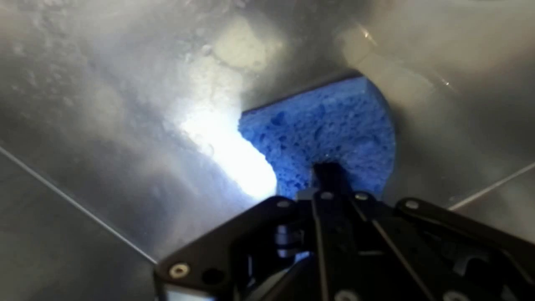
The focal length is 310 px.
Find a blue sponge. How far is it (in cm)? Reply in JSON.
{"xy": [327, 126], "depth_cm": 15.1}
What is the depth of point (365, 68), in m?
0.152
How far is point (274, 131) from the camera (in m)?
0.152
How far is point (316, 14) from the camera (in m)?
0.141
